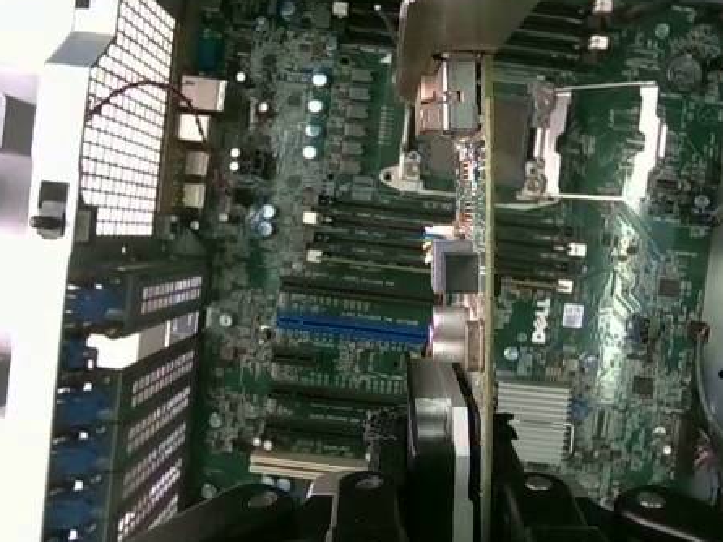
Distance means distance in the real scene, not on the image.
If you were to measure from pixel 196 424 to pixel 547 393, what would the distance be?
0.20 m

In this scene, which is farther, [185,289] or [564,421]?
[564,421]

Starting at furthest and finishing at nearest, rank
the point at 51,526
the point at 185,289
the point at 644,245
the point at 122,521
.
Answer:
the point at 644,245
the point at 185,289
the point at 122,521
the point at 51,526

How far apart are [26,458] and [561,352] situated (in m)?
0.27

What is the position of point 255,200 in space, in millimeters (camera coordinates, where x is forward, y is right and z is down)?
(369, -60, -40)

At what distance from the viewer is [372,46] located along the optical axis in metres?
0.36

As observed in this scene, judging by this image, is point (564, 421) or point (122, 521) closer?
point (122, 521)

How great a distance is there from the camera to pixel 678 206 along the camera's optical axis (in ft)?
1.16

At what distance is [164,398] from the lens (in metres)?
0.33

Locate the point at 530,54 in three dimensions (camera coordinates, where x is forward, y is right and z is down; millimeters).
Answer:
(353, 96, -123)

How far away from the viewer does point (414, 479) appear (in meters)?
0.12

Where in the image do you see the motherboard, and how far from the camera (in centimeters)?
[328, 174], 36.4 centimeters

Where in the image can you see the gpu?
(475, 255)

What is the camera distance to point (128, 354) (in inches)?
10.86

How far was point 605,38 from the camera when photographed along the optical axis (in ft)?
1.10

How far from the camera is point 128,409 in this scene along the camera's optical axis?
0.924ft

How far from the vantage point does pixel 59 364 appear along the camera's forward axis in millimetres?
228

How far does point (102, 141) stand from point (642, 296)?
29.2 centimetres

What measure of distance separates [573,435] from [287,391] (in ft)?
0.54
